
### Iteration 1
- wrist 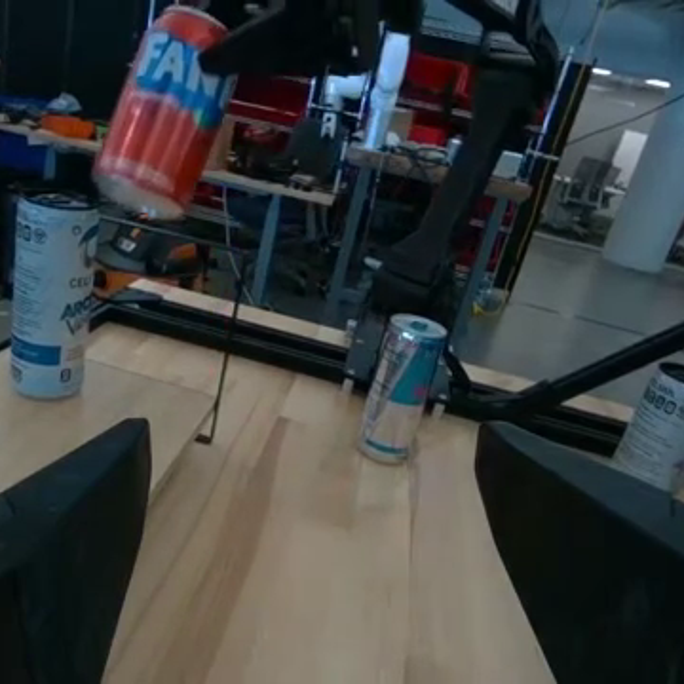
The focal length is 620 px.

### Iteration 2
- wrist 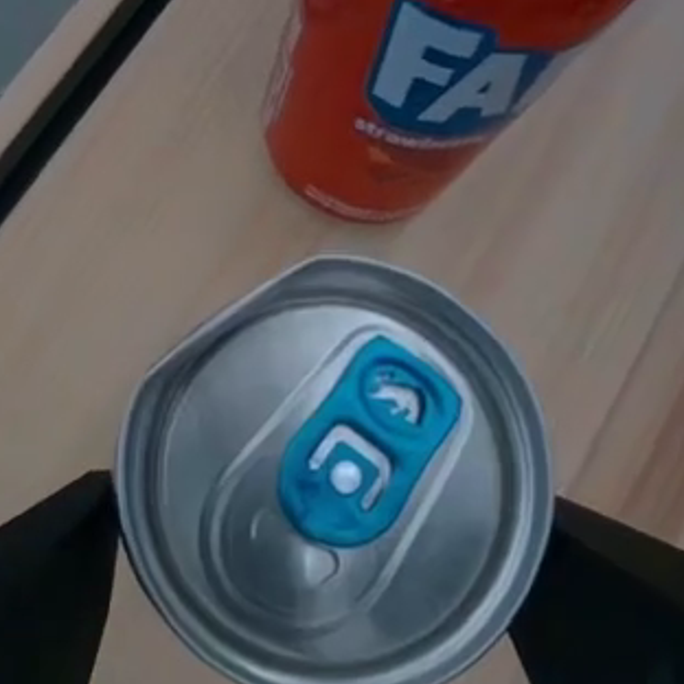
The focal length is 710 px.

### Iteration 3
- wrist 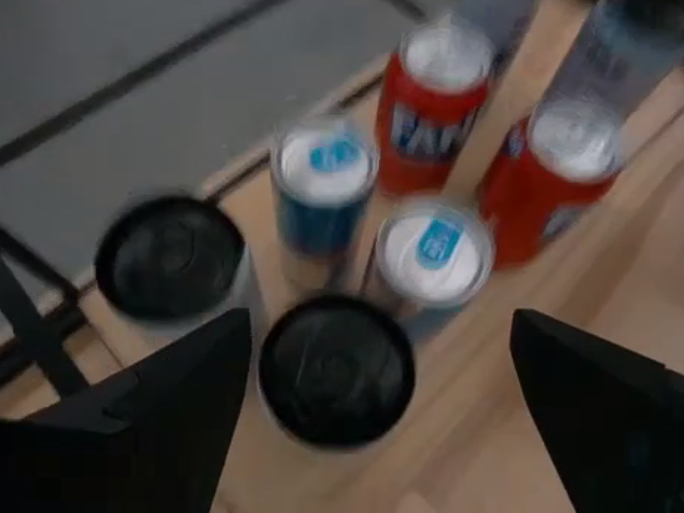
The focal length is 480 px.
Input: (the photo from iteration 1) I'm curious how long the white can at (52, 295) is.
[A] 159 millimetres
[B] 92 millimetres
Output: [A]
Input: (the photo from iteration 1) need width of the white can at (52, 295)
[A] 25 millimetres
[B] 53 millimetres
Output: [B]
